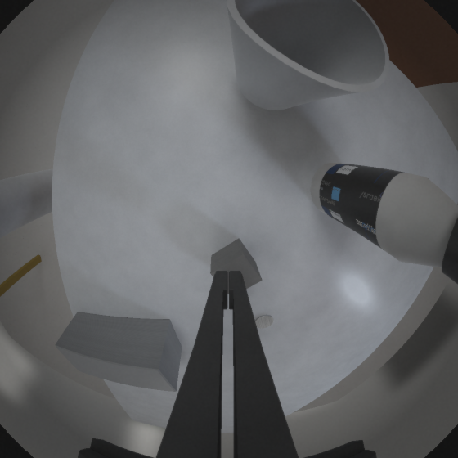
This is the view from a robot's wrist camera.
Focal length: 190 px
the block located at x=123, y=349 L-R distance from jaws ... left 103 mm
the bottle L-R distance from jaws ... right 73 mm
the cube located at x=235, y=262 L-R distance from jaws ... right 5 mm
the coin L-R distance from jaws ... right 40 mm
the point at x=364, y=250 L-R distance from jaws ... right 150 mm
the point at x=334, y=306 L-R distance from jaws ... right 131 mm
